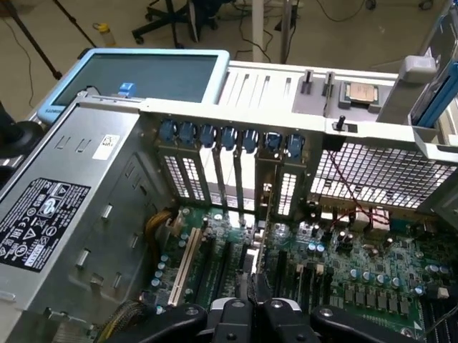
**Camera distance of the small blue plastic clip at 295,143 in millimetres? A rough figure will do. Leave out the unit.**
246

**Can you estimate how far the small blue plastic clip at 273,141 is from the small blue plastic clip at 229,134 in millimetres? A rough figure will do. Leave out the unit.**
40

